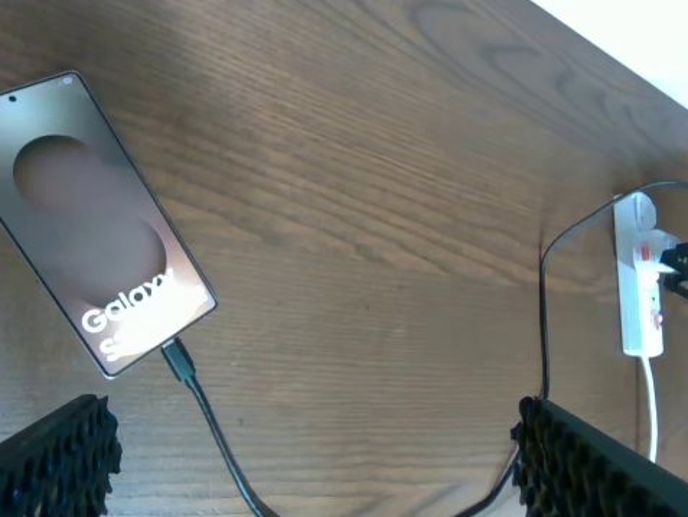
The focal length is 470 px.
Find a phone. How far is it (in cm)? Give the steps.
Position in the image: (32, 142)
Edges: (2, 92), (167, 340)
Apparent size = sqrt((167 - 2)**2 + (340 - 92)**2) = 298 px
Actual size ~ 16.1 cm
Distance from the camera = focal length * actual size / apparent size = 470 * 16.1 / 298 = 25.4 cm
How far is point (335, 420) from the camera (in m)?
0.346
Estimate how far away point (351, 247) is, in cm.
37.4
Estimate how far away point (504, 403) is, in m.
0.450
